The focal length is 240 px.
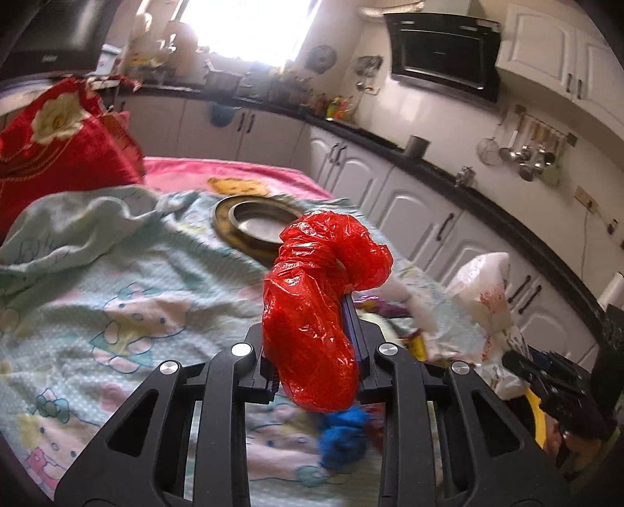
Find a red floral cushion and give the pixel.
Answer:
(51, 144)

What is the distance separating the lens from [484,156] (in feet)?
3.508

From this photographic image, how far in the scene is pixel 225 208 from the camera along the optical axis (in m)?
0.390

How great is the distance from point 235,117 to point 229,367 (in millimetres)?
1537

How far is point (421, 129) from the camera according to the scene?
1.413 metres

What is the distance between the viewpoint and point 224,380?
60mm

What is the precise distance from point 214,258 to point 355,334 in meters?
0.244

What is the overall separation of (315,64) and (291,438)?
2.400 meters

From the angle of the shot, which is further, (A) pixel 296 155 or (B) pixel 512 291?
(A) pixel 296 155

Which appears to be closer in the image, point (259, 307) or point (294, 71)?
point (259, 307)

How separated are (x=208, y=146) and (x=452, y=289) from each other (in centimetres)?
148.4

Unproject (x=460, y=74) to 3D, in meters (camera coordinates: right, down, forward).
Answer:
(0.923, -1.076, 0.974)

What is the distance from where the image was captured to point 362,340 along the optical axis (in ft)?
0.275

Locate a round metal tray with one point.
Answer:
(254, 226)

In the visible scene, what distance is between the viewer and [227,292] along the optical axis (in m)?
0.265

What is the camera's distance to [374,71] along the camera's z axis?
1647 millimetres

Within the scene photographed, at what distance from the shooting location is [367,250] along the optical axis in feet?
0.433

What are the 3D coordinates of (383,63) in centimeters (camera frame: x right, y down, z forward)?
(62.3, -159.3, 155.2)

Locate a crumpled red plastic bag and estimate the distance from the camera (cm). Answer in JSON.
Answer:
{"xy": [316, 296], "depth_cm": 9.0}

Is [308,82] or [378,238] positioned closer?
[378,238]
